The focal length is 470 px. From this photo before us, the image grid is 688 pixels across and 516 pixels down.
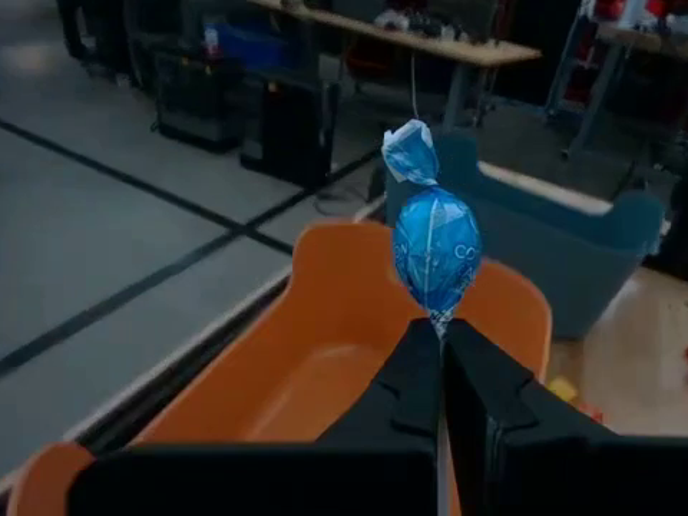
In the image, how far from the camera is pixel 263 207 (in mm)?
2279

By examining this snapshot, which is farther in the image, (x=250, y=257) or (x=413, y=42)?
(x=413, y=42)

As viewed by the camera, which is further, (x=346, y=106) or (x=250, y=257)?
(x=346, y=106)

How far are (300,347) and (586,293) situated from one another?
0.260m

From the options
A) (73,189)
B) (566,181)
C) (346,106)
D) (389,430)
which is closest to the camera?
(389,430)

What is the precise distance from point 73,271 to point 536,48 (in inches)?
128.80

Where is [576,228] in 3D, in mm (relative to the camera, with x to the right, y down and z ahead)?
(280, -35, 533)

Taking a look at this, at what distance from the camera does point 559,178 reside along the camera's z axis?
278.8 centimetres

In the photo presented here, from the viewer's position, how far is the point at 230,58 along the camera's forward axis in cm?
250.7

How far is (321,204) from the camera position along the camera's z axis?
2.353 m

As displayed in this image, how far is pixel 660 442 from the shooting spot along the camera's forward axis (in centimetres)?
3.3

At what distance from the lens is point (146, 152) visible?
8.643ft

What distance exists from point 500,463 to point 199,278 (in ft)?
5.930

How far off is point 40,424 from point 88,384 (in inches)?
5.69

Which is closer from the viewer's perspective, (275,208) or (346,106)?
(275,208)

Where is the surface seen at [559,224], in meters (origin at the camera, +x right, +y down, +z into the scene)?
(0.264, -0.041, 0.545)

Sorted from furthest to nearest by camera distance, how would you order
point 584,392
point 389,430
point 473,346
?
point 584,392
point 473,346
point 389,430

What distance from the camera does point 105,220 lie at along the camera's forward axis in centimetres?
204.6

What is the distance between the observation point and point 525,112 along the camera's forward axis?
363.5 centimetres

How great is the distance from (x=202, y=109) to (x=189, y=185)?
1.755 ft

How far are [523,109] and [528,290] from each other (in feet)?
12.386

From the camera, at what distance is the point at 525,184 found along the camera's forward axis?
73.4 centimetres

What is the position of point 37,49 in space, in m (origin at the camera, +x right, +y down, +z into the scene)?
(-2.451, -1.679, 3.962)
